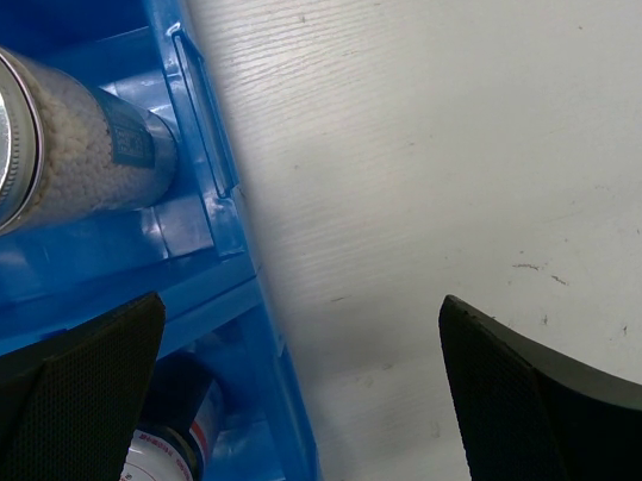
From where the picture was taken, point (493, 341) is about 0.104 m away.
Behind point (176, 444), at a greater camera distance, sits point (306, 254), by 0.075 m.
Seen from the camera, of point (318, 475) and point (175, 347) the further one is point (318, 475).
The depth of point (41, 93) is 0.133 m.
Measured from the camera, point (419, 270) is 0.275 m away.
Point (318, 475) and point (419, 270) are 0.127 m apart.
